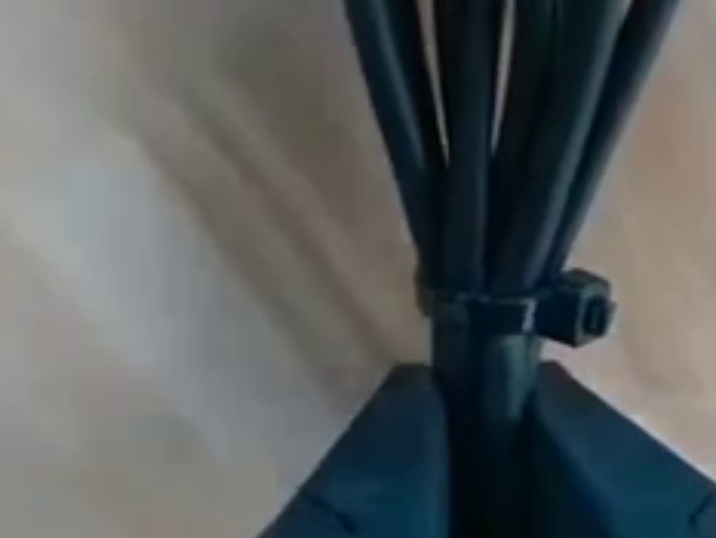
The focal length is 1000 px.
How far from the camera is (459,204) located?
0.096m

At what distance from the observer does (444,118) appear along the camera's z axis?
9.8 centimetres

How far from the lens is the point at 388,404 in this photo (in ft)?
0.306

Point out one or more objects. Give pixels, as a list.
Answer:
- tie (505, 318)

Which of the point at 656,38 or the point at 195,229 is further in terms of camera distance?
the point at 195,229

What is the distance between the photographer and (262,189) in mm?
119

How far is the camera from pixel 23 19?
0.355 ft

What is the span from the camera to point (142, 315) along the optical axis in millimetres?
124

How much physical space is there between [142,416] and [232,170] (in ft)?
0.116

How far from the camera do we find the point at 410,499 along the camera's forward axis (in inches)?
2.89

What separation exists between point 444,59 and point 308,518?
46 millimetres

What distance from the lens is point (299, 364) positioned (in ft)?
0.425

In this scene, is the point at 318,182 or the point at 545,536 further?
the point at 318,182

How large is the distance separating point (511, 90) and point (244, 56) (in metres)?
0.034

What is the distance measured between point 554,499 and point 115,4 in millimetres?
69

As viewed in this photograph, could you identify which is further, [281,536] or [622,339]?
[622,339]

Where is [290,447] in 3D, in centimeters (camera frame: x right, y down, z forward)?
(-0.9, 2.4, 13.4)

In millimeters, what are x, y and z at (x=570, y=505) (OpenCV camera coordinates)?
(16, 18, 77)
